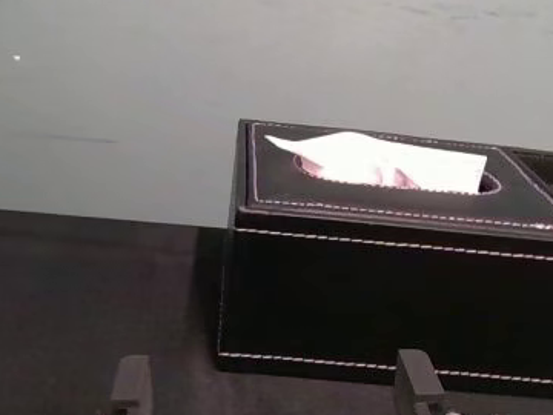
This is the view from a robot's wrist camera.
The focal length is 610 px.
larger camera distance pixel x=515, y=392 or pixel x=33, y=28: pixel x=33, y=28
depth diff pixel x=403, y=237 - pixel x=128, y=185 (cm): -42
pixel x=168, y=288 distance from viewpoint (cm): 37
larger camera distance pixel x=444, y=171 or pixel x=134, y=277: pixel x=134, y=277
